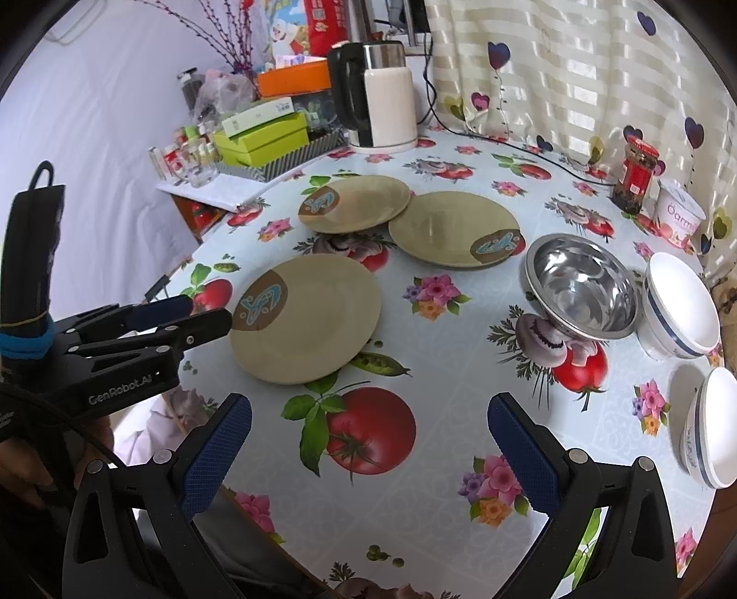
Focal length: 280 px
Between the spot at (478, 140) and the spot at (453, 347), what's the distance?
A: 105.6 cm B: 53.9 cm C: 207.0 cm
B
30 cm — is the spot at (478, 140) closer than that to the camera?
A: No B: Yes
A
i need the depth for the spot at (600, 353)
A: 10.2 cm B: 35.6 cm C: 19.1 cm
C
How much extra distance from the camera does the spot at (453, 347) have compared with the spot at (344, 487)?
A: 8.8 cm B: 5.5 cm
B
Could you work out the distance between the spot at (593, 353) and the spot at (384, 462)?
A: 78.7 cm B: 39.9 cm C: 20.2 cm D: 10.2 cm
C
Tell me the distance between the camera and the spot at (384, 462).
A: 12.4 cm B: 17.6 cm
B
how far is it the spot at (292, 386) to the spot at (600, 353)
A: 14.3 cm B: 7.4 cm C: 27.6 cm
C
